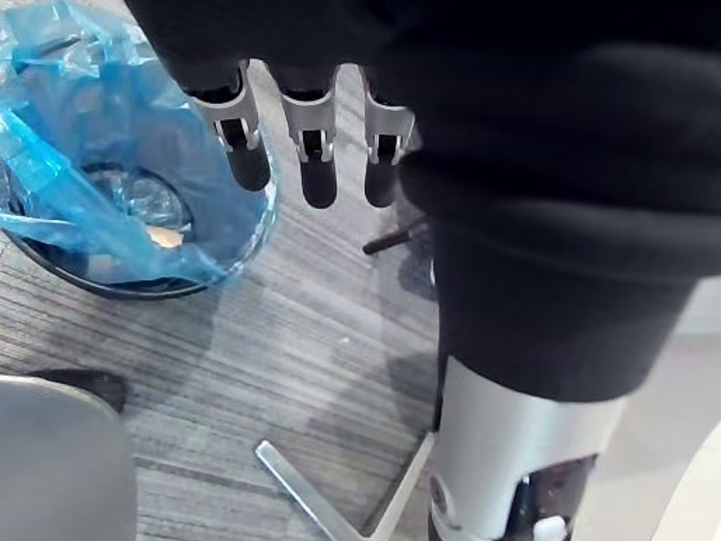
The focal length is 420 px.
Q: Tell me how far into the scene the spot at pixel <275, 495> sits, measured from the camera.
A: 619 mm
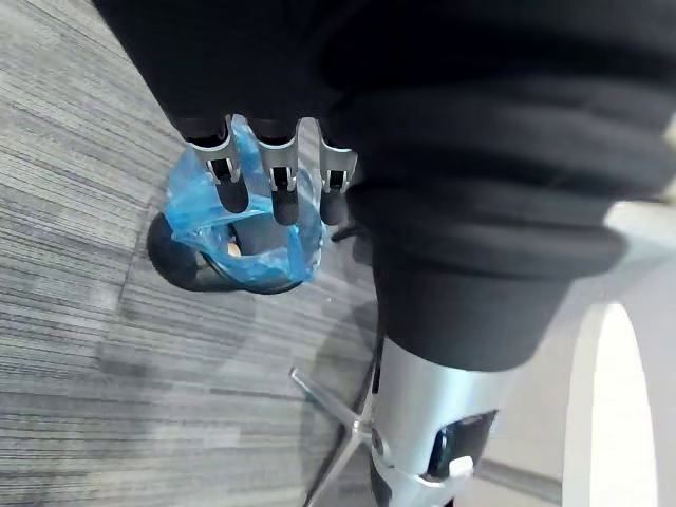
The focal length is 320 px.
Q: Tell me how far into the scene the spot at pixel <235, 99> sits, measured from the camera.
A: 75 mm
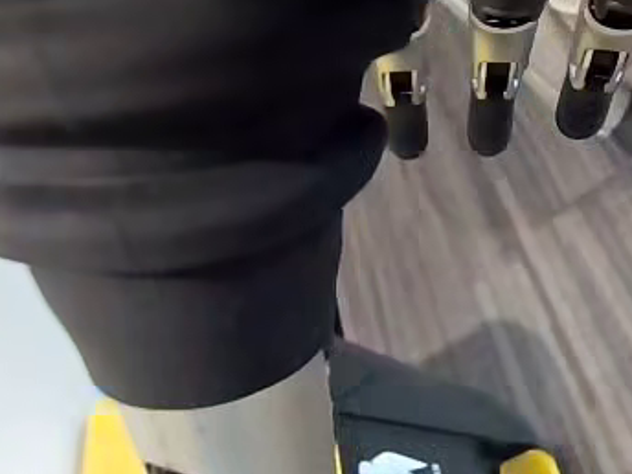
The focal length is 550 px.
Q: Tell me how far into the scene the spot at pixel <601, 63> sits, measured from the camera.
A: 124 mm
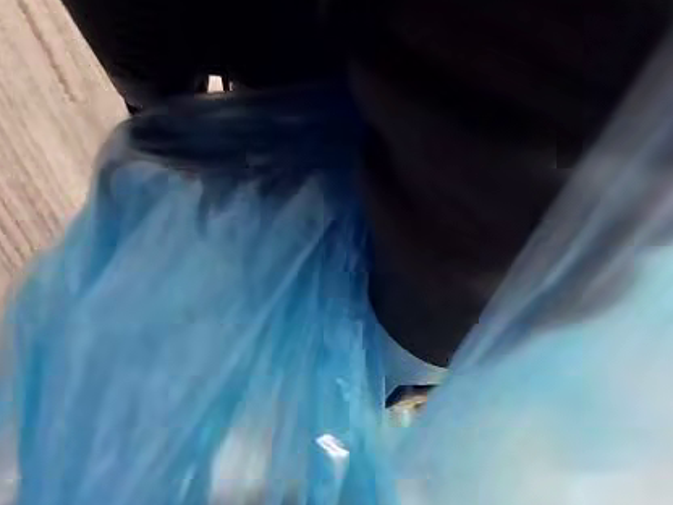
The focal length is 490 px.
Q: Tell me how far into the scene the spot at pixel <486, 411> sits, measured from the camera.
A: 84 mm
